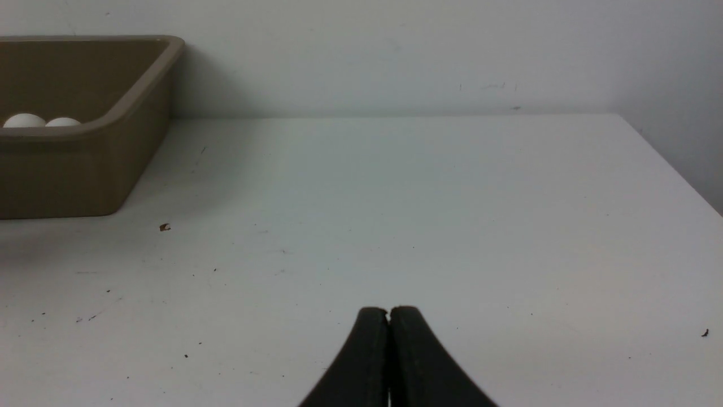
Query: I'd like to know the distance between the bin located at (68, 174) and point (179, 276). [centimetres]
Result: 11.8
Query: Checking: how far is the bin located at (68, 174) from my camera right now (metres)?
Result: 0.382
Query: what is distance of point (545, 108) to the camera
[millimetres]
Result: 591
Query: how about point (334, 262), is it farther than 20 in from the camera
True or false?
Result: false
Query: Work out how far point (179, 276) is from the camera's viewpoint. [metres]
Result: 0.359
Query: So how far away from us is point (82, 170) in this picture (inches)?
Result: 15.0
